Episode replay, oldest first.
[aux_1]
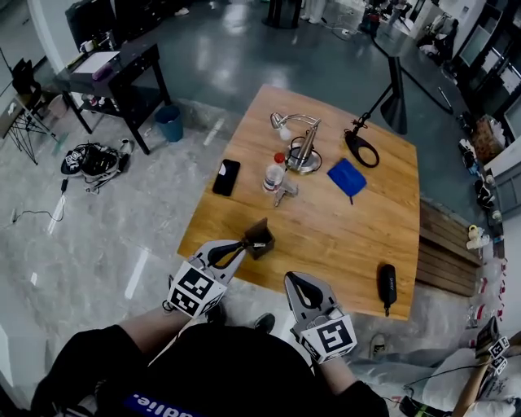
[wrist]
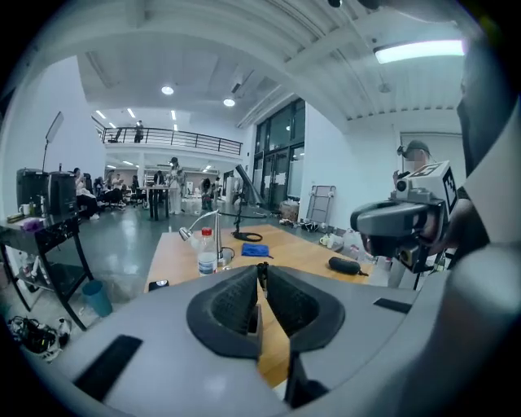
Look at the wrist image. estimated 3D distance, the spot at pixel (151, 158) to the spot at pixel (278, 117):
18.1 feet
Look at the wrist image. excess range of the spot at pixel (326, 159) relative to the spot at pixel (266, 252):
6.7 feet
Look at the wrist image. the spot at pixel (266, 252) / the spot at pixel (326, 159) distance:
9.8 feet
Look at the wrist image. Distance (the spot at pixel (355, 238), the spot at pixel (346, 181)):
4.1 feet
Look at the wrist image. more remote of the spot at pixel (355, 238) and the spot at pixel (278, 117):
The spot at pixel (278, 117)
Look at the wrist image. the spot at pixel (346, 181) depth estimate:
7.7 feet
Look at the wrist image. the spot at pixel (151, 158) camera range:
12.5 feet
